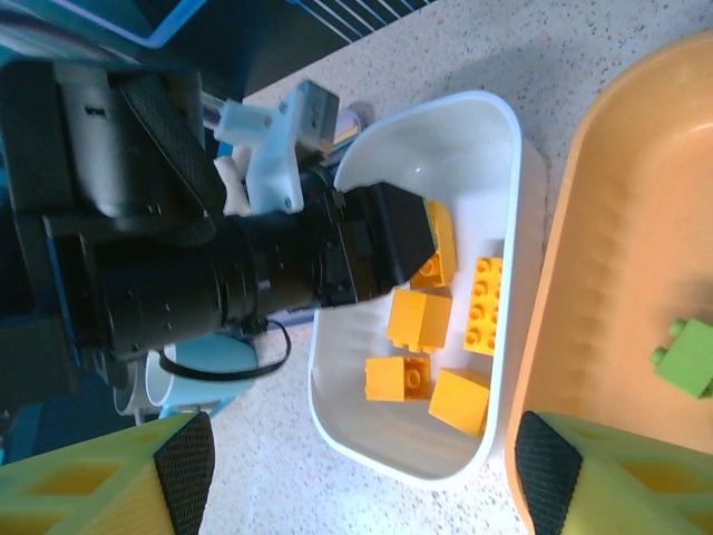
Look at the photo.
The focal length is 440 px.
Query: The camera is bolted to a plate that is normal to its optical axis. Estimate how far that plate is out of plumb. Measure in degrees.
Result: 42
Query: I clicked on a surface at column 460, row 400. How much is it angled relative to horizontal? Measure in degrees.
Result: 2
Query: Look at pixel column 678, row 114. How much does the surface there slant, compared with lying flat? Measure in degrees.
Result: 78
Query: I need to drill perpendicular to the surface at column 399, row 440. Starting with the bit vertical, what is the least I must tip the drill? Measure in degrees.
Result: 76
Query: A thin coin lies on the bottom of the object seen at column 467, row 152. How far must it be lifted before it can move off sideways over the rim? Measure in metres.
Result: 0.06
